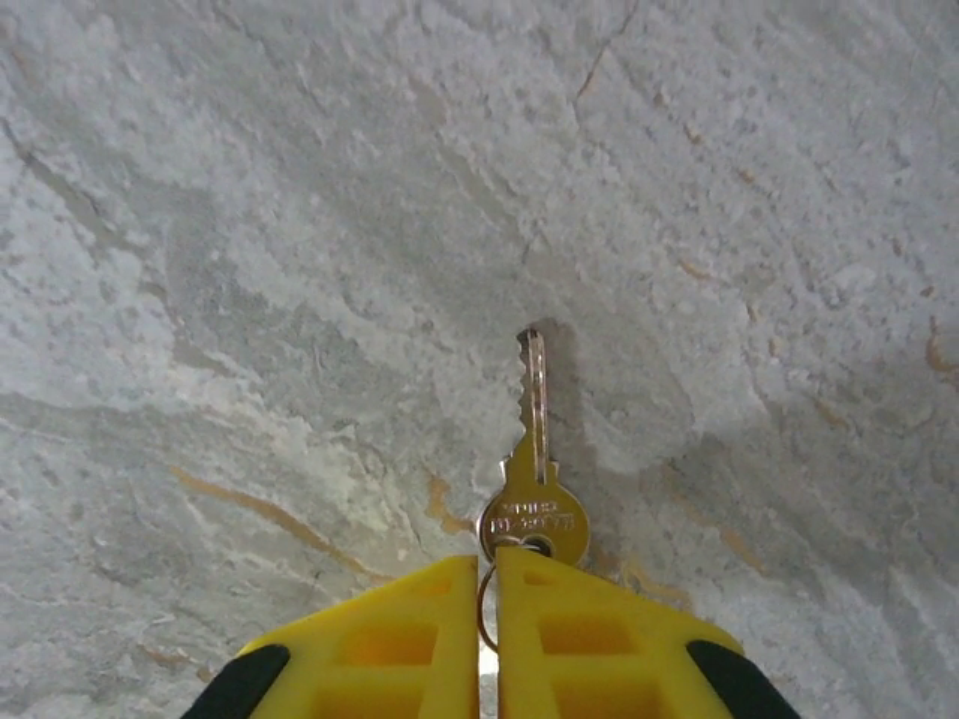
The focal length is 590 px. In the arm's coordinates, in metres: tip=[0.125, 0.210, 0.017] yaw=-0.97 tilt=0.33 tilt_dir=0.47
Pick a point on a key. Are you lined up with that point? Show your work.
Key: at (535, 451)
Going straight down, the gripper lands at: (486, 565)
Error right in the picture ~ 0.008 m
Error up in the picture ~ 0.021 m
Picture right, in the arm's axes = (cos(yaw), sin(yaw)) = (cos(-0.97), sin(-0.97)) = (0.565, -0.825)
Picture up, in the arm's axes = (-sin(yaw), cos(yaw)) = (0.825, 0.565)
Move = error right * picture right + error up * picture up = 0.008 * (0.565, -0.825) + 0.021 * (0.825, 0.565) = (0.022, 0.005) m
New position = tip + move = (0.125, 0.210) + (0.022, 0.005) = (0.147, 0.215) m
Distance to move = sqrt(0.022**2 + 0.005**2) = 0.023 m
Lined up (within 0.02 m)? 0.023 >= 0.02, so no
